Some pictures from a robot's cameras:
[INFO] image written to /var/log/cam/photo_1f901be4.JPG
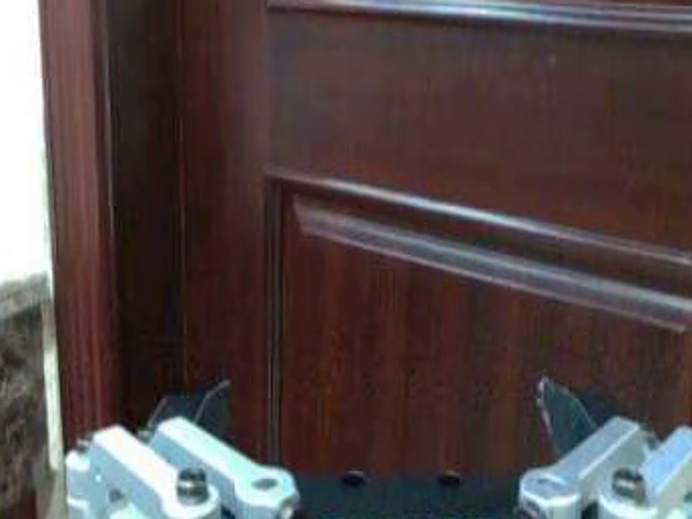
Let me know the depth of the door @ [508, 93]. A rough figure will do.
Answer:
Around 0.54 meters.
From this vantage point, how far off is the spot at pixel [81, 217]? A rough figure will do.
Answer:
Somewhere near 0.66 meters.
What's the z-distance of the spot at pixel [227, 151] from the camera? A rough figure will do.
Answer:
I'd estimate 0.69 meters.
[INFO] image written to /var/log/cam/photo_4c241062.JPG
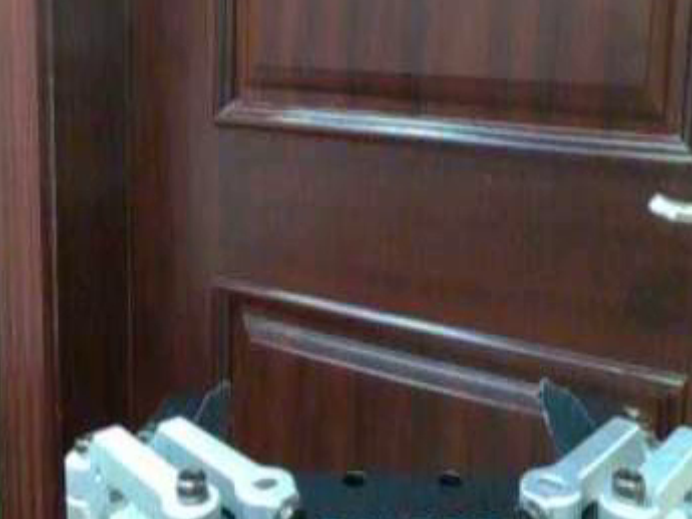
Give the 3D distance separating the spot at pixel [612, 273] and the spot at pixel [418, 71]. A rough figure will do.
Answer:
It's about 0.20 meters.
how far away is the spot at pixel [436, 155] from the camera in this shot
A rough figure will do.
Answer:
Around 0.57 meters.
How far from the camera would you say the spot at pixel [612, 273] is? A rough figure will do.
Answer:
The camera is 0.52 meters from the spot at pixel [612, 273].
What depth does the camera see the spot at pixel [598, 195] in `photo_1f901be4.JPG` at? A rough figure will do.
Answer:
It's about 0.52 meters away.
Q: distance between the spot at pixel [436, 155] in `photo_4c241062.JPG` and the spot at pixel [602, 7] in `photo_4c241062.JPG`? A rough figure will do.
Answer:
I'd say 0.16 meters.
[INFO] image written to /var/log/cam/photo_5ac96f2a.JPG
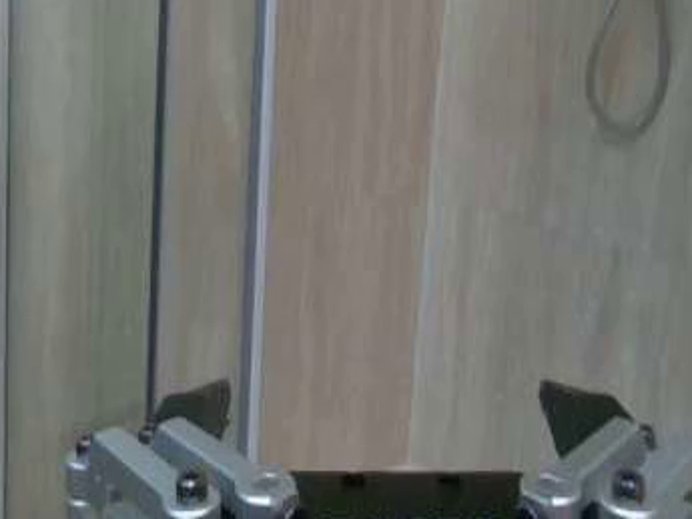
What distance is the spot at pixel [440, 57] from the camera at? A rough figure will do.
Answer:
Roughly 1.34 meters.
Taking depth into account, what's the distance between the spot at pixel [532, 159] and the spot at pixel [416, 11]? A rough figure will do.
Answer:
Estimated: 0.32 meters.
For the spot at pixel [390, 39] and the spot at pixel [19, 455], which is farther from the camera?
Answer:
That's the spot at pixel [390, 39].
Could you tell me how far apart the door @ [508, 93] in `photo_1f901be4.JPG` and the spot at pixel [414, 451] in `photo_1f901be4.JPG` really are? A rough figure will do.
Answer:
About 0.28 meters.
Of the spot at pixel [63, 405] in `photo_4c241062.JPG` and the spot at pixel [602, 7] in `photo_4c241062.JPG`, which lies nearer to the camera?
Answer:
The spot at pixel [602, 7] in `photo_4c241062.JPG`.
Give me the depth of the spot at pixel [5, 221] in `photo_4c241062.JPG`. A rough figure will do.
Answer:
It's roughly 0.64 meters from the lens.
